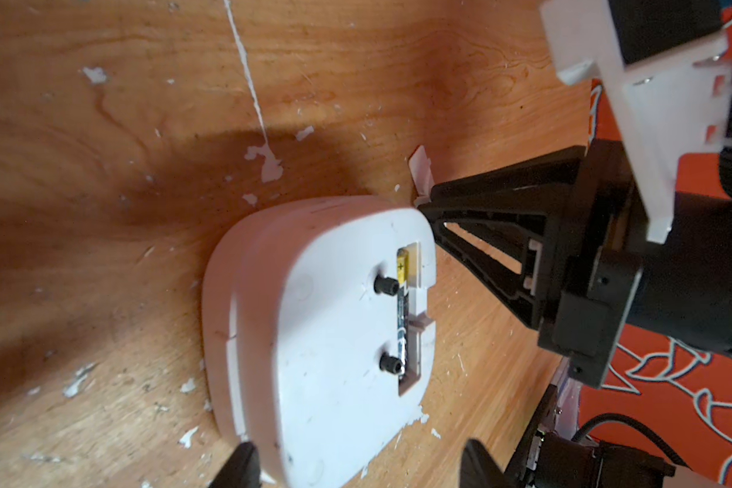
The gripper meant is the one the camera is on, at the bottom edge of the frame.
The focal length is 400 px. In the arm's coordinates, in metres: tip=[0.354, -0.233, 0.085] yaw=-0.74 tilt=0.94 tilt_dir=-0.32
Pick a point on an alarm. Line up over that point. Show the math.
Alarm: at (320, 336)
Going straight down, the gripper lands at: (285, 419)
Gap right in the image ≈ 0.012 m
Gap up in the image ≈ 0.019 m
Image right, in the arm's axes = (cos(yaw), sin(yaw)) = (cos(-0.74), sin(-0.74)) = (0.738, -0.674)
Image up, in the arm's axes = (-sin(yaw), cos(yaw)) = (0.674, 0.738)
Move = gap right · image right + gap up · image up = 0.012 · (0.738, -0.674) + 0.019 · (0.674, 0.738) = (0.022, 0.006) m
New position = tip + move = (0.354, -0.233) + (0.022, 0.006) = (0.376, -0.227) m
Length of the move = √(0.022² + 0.006²) = 0.023 m
Lined up to begin with (within 0.02 m)? 0.023 ≥ 0.02, so no
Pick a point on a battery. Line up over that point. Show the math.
Battery: at (402, 318)
Going straight down, the gripper lands at: (285, 419)
Gap right in the image ≈ 0.059 m
Gap up in the image ≈ 0.013 m
Image right, in the arm's axes = (cos(yaw), sin(yaw)) = (cos(-0.74), sin(-0.74)) = (0.738, -0.674)
Image up, in the arm's axes = (-sin(yaw), cos(yaw)) = (0.674, 0.738)
Move = gap right · image right + gap up · image up = 0.059 · (0.738, -0.674) + 0.013 · (0.674, 0.738) = (0.052, -0.030) m
New position = tip + move = (0.354, -0.233) + (0.052, -0.030) = (0.406, -0.263) m
Length of the move = √(0.052² + (-0.030)²) = 0.060 m
Lined up to begin with (within 0.02 m)? 0.060 ≥ 0.02, so no
